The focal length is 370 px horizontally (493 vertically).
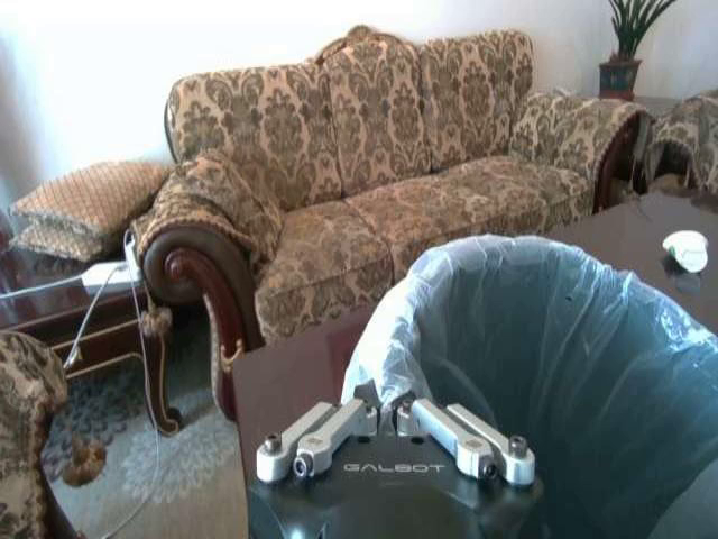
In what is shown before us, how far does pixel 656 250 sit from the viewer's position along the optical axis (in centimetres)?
105.8

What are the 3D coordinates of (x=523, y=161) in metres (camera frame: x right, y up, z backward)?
(0.884, 0.466, -2.026)

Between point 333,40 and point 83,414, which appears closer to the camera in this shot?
point 83,414

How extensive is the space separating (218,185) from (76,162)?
97.4 cm

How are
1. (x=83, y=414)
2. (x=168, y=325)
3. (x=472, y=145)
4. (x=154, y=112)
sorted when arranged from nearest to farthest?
(x=168, y=325)
(x=83, y=414)
(x=154, y=112)
(x=472, y=145)

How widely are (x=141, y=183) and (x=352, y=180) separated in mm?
973

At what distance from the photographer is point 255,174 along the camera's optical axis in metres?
1.748

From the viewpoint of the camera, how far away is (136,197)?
4.945 feet

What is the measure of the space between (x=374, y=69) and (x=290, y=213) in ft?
2.389

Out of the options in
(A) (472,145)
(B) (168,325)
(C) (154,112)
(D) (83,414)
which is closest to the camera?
(B) (168,325)

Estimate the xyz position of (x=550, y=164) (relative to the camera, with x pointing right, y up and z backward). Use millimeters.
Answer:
(1012, 443, -1982)

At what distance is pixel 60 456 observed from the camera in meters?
1.399

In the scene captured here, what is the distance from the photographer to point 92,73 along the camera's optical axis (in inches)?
67.37

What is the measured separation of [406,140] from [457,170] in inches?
12.26

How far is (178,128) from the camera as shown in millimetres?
1636

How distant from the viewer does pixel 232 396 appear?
53.59 inches

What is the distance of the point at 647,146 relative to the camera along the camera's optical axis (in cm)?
181.0

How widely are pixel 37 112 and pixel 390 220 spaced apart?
167.6 cm

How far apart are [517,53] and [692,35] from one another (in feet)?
6.606

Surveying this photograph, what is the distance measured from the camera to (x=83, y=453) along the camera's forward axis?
0.952 metres

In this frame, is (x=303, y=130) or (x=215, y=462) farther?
(x=303, y=130)

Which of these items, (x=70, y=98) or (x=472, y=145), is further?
(x=472, y=145)

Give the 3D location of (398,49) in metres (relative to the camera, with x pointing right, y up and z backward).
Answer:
(0.185, 0.904, -1.970)
